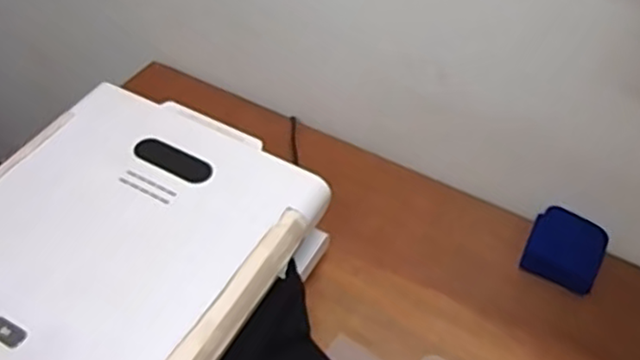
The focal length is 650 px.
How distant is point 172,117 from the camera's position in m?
0.943

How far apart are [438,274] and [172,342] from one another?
457mm

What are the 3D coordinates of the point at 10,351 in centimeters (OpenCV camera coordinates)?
(-33.5, 18.6, 69.8)

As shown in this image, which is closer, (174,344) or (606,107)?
(174,344)

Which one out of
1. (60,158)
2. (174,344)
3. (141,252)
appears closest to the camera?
(174,344)

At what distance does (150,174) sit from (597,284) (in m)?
0.682

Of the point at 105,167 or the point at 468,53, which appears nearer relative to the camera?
the point at 105,167

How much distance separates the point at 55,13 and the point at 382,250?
4.095 feet

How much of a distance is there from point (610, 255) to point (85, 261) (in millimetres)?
780

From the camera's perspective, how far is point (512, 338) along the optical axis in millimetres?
952

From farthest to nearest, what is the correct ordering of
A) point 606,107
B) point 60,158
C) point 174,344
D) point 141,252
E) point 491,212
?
point 491,212, point 606,107, point 60,158, point 141,252, point 174,344

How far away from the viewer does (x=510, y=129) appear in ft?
3.459

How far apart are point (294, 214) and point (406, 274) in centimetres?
25.7

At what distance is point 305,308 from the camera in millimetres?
903

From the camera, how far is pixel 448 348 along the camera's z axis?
93.7 cm

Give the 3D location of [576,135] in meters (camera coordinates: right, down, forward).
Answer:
(0.398, -0.068, 1.021)

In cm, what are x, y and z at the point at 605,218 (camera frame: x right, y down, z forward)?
(45.1, 6.2, 104.1)

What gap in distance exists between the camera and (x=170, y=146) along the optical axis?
90.9 centimetres

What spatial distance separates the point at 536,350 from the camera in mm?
938

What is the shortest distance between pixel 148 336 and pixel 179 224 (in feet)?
0.535

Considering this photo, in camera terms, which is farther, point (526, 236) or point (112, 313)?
point (526, 236)

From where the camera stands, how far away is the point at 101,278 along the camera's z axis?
2.500 ft

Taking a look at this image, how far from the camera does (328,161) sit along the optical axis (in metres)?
1.144
